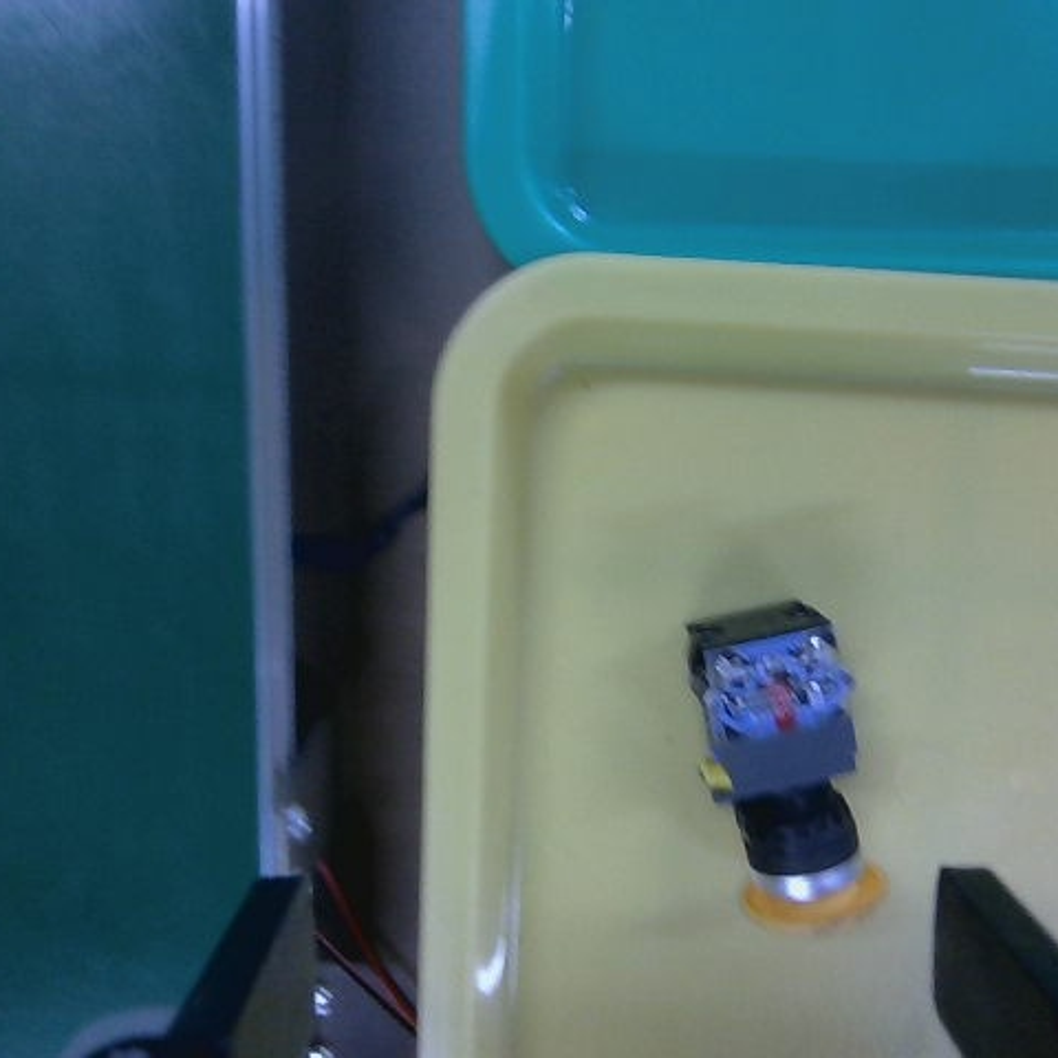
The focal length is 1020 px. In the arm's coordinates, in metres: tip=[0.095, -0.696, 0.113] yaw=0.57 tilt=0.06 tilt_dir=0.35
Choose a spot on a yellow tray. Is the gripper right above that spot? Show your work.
Yellow tray: at (986, 468)
Where the gripper would land: (561, 697)
Gap right in the picture: about 0.113 m
Gap up in the picture: about 0.062 m
Picture right, in the arm's axes = (cos(yaw), sin(yaw)) = (cos(0.57), sin(0.57)) = (0.842, 0.540)
Picture up, in the arm's axes = (-sin(yaw), cos(yaw)) = (-0.540, 0.842)
Move = gap right * picture right + gap up * picture up = 0.113 * (0.842, 0.540) + 0.062 * (-0.540, 0.842) = (0.062, 0.113) m
Target = tip + move = (0.095, -0.696) + (0.062, 0.113) = (0.157, -0.583) m
Distance to move = sqrt(0.062^2 + 0.113^2) = 0.129 m
Lined up (within 0.02 m)? 0.129 >= 0.02, so no
